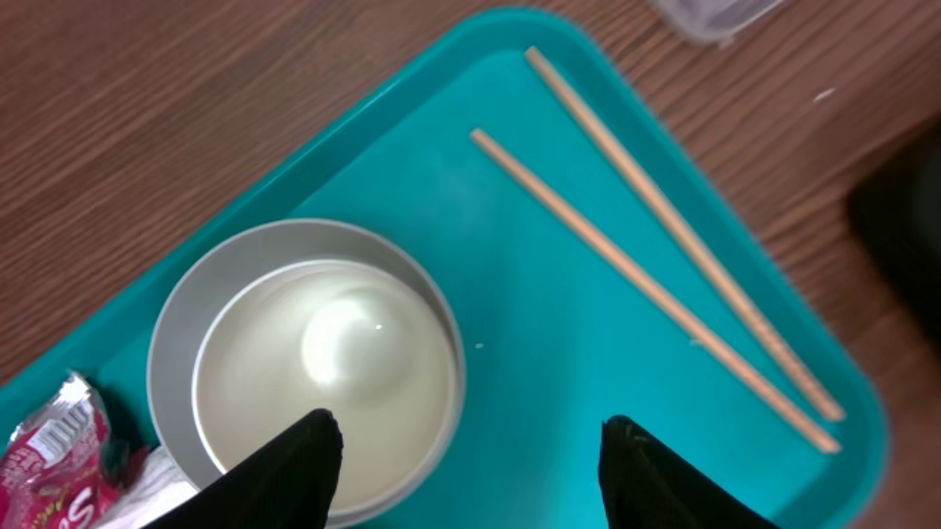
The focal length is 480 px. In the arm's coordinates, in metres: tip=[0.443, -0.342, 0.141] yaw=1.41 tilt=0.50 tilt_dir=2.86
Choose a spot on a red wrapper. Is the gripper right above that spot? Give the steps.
Red wrapper: pixel (63, 463)
Spot straight below the gripper: (453, 359)
Error right in the image: about -0.165 m
Error up in the image: about -0.048 m
Image right, in the arm's axes = (cos(yaw), sin(yaw)) = (cos(1.41), sin(1.41)) = (0.160, 0.987)
Image up, in the arm's axes = (-sin(yaw), cos(yaw)) = (-0.987, 0.160)
Move = error right * image right + error up * image up = -0.165 * (0.160, 0.987) + (-0.048) * (-0.987, 0.160) = (0.021, -0.171) m
New position = tip + move = (0.443, -0.342) + (0.021, -0.171) = (0.464, -0.513) m
Length of the move = sqrt(0.021^2 + (-0.171)^2) = 0.172 m
Lined up (within 0.02 m)? 0.172 >= 0.02, so no
